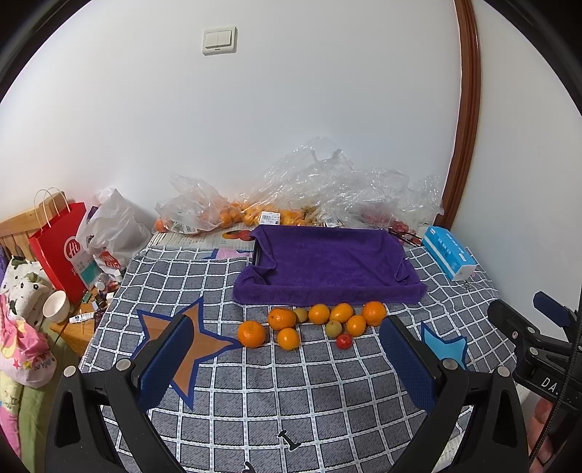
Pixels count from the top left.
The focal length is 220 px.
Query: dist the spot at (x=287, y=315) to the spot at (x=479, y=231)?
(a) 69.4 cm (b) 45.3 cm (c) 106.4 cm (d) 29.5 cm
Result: a
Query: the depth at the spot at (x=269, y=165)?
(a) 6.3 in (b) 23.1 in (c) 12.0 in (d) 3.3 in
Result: b
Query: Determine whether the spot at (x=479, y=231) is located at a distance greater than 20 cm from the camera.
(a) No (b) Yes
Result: b
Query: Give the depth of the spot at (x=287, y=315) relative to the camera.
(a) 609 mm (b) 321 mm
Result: b
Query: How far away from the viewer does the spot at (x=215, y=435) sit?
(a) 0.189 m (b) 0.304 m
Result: a
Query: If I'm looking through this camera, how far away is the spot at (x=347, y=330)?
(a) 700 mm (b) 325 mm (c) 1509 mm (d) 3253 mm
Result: b
